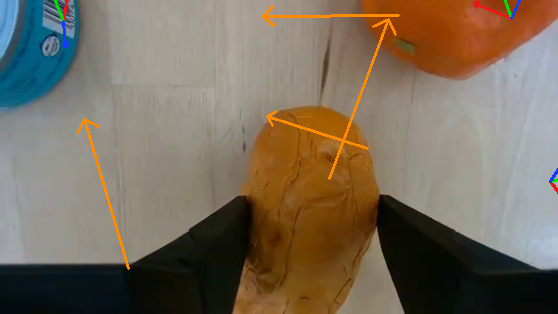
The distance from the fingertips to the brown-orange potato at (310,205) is 1.0 inches.
